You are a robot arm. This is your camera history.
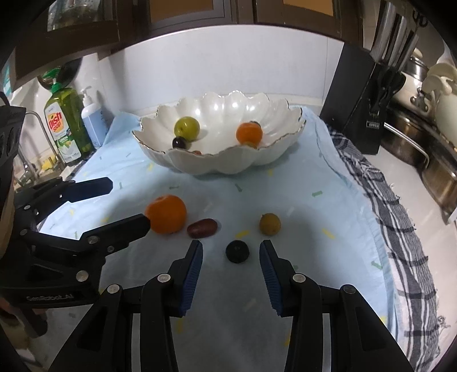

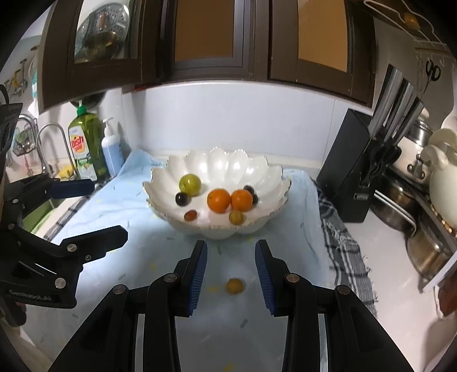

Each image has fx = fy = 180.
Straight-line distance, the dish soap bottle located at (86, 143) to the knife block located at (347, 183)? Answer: about 65.6 centimeters
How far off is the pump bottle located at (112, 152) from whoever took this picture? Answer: about 41.3 centimeters
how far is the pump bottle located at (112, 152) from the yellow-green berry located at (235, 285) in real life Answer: about 47.2 centimeters
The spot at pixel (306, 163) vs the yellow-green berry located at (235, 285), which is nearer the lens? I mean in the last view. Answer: the yellow-green berry located at (235, 285)
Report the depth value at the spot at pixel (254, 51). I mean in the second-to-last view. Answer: about 30.1 centimeters
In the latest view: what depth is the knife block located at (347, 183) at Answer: about 29.6 centimeters
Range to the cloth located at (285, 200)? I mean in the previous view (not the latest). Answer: about 20.2 centimeters
